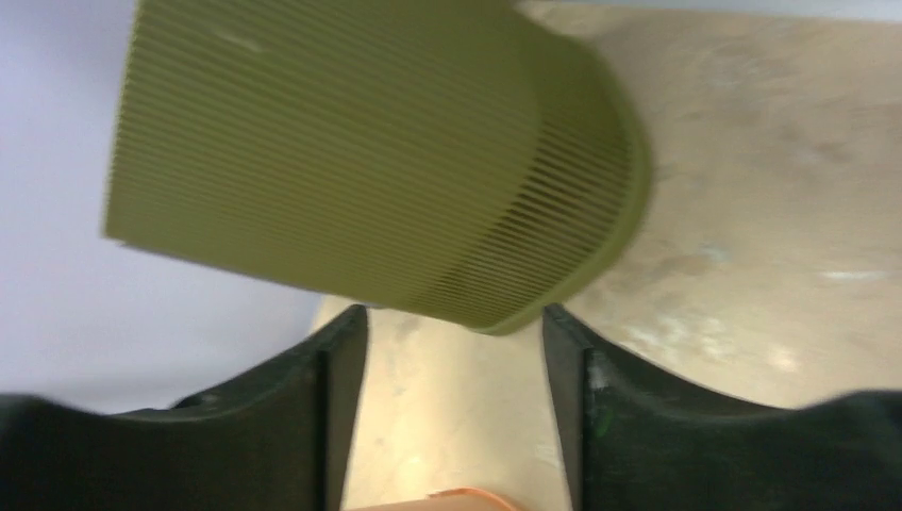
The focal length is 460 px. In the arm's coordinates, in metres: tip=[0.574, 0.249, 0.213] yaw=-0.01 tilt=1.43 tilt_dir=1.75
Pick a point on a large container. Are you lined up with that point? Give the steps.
Large container: pixel (380, 153)
Where the gripper would land if it went straight down: (733, 376)
Gap right in the image ≈ -0.063 m
Gap up in the image ≈ 0.102 m
Image right, in the arm's axes = (cos(yaw), sin(yaw)) = (cos(-0.01), sin(-0.01)) = (1.000, -0.010)
Image up, in the arm's axes = (-sin(yaw), cos(yaw)) = (0.010, 1.000)
Move = gap right · image right + gap up · image up = -0.063 · (1.000, -0.010) + 0.102 · (0.010, 1.000) = (-0.062, 0.103) m
New position = tip + move = (0.574, 0.249) + (-0.062, 0.103) = (0.512, 0.352) m
Length of the move = √((-0.062)² + 0.103²) = 0.120 m
Lined up (within 0.02 m)? 0.120 ≥ 0.02, so no
